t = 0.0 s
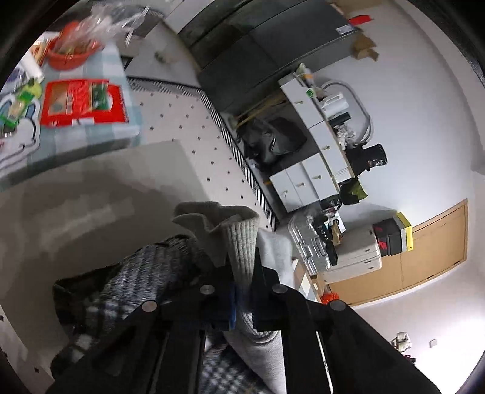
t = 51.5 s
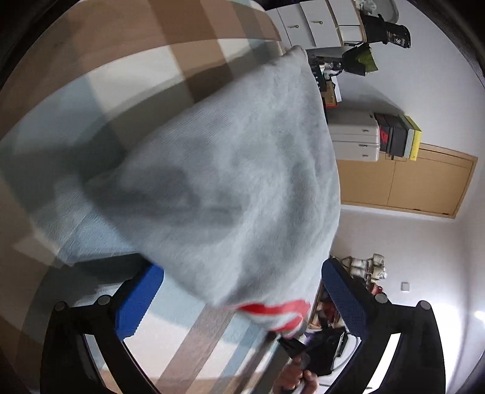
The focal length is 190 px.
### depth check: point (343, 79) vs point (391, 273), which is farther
point (391, 273)

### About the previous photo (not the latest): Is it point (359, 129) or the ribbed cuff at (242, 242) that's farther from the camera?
point (359, 129)

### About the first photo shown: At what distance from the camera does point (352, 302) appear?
roughly 186.1 cm

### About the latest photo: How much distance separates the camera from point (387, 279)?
roughly 125.7 cm

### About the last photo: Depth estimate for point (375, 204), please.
roughly 171.4 cm

